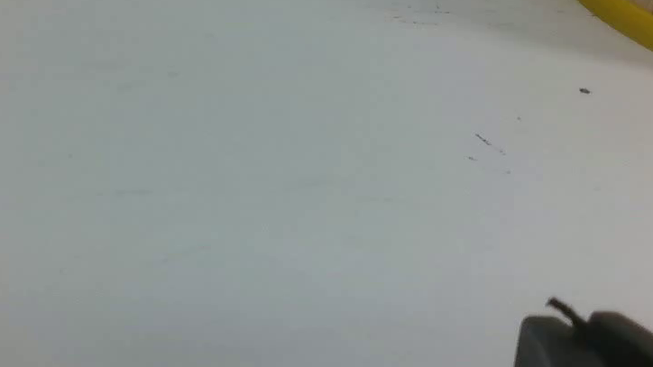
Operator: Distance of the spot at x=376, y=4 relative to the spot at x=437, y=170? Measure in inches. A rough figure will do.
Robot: 4
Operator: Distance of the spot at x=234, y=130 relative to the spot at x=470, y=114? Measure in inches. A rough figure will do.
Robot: 4
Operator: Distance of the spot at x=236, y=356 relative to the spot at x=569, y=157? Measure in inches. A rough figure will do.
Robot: 6
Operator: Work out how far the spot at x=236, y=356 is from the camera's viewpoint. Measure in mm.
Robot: 241
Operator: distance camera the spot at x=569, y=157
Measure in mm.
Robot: 328
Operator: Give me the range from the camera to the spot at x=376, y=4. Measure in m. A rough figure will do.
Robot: 0.39
